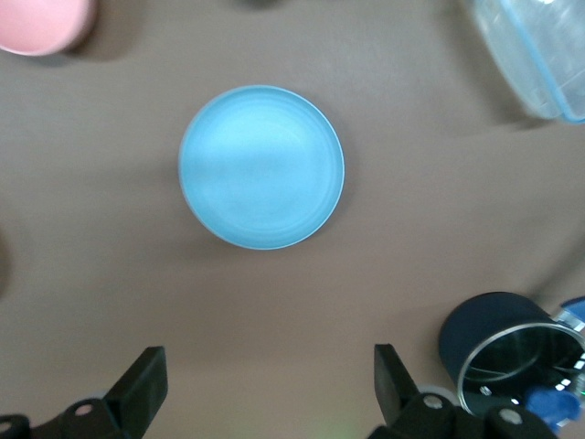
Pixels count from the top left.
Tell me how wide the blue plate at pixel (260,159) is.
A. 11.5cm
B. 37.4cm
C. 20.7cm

C

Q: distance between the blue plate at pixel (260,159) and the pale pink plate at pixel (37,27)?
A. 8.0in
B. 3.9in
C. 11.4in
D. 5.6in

C

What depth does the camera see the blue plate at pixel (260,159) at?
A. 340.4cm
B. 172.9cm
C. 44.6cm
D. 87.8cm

C

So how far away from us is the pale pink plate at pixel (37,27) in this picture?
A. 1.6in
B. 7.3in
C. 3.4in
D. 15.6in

D

